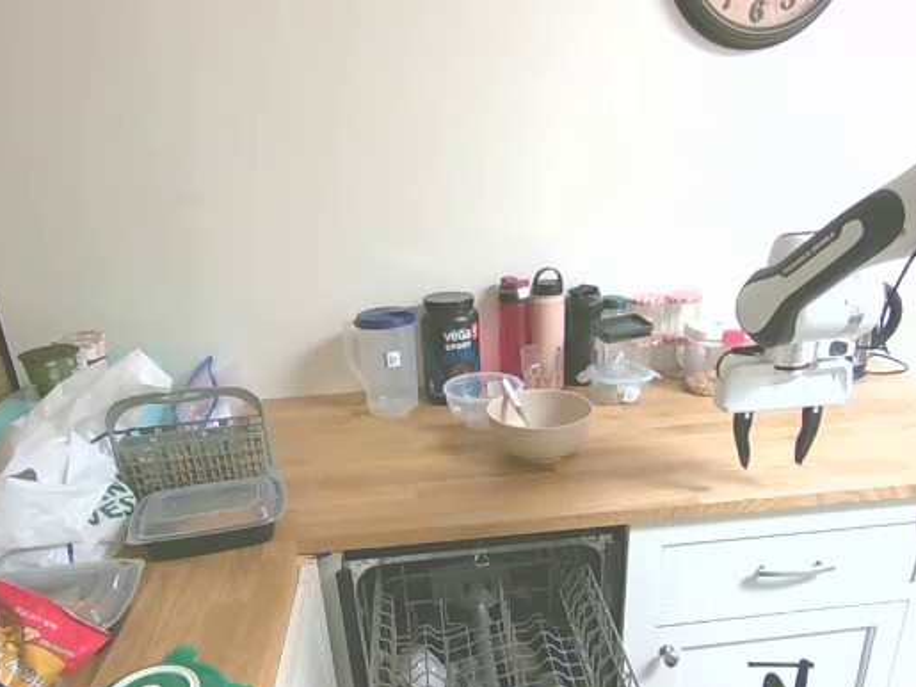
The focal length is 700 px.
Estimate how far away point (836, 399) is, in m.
1.036
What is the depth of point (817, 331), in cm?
87.0
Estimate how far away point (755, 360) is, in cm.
101.8
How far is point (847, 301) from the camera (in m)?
0.858
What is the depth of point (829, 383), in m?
1.026
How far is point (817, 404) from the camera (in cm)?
103.7
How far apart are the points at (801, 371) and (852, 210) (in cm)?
30.9
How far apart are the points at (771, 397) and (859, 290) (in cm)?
21.0
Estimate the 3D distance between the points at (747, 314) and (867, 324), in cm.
14.7
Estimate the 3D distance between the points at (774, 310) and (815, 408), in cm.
27.4
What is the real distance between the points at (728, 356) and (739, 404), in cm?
7.3
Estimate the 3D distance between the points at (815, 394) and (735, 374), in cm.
13.1
